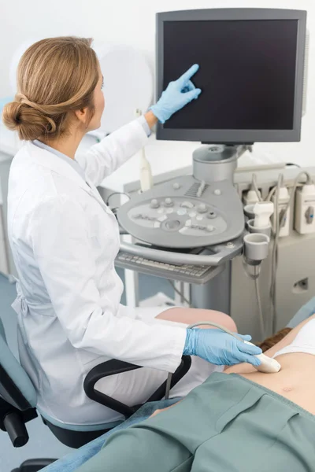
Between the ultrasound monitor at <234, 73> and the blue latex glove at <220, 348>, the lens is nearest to the blue latex glove.
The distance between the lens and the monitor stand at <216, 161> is 2.61 meters.
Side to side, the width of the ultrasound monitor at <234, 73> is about 0.40 meters.
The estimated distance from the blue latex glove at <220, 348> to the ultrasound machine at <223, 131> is 0.75 meters.
